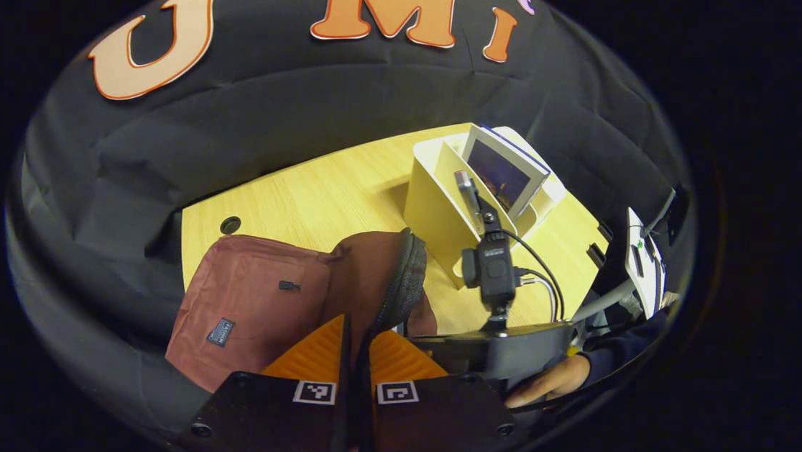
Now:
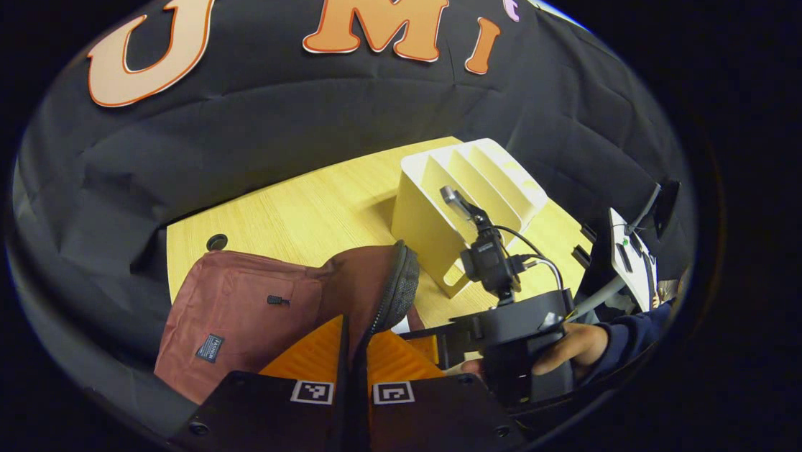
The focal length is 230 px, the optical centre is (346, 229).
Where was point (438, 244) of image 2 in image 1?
[448, 231]
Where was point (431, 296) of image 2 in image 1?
[439, 285]
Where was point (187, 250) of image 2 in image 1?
[201, 232]
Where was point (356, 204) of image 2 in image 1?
[369, 187]
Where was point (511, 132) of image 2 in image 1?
[532, 121]
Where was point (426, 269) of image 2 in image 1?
[435, 256]
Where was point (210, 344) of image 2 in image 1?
[221, 328]
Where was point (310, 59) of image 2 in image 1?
[320, 45]
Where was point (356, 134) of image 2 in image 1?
[371, 118]
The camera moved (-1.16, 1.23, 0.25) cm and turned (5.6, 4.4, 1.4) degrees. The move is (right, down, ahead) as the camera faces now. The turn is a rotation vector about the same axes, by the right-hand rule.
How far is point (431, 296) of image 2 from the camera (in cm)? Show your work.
Match in image 1: (439, 285)
Lens distortion: too large to triangulate
Depth by eye: about 41.3 cm
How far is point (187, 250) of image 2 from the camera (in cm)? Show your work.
Match in image 1: (201, 232)
Lens distortion: too large to triangulate
Depth by eye: about 46.3 cm
